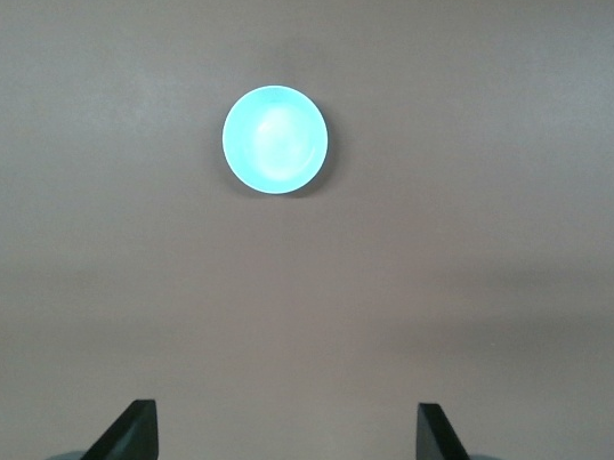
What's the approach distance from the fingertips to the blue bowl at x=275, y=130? The blue bowl at x=275, y=130 is 15.4 inches ahead.
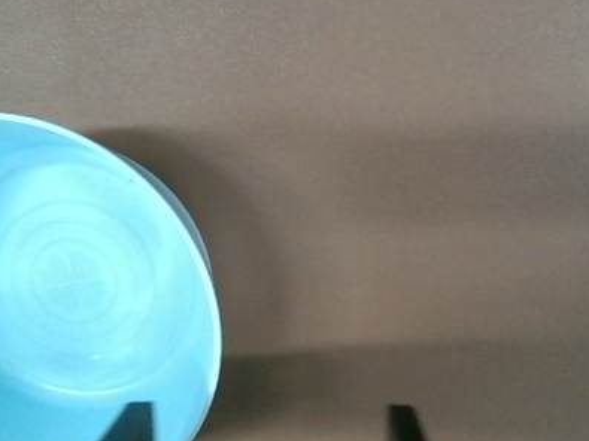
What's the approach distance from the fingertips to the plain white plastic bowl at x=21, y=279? The plain white plastic bowl at x=21, y=279 is 1.4 inches ahead.
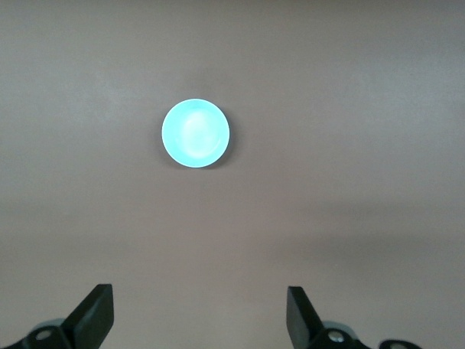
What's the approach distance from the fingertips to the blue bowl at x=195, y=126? The blue bowl at x=195, y=126 is 16.1 inches ahead.
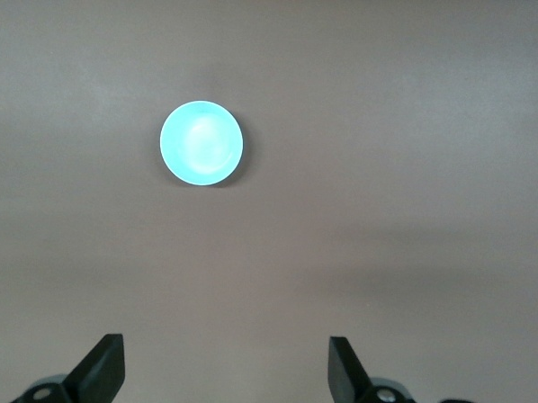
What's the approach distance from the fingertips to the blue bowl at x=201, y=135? The blue bowl at x=201, y=135 is 15.3 inches ahead.
